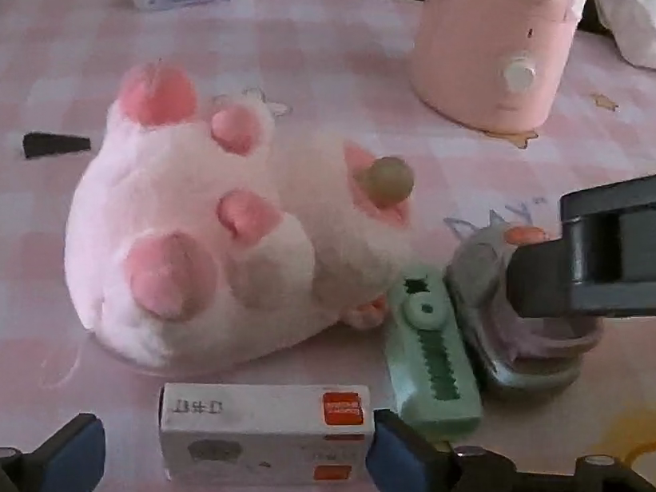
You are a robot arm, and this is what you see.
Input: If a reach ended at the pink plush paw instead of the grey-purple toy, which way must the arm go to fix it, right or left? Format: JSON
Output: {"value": "right"}
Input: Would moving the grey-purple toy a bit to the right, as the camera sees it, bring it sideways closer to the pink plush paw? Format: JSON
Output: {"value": "no"}
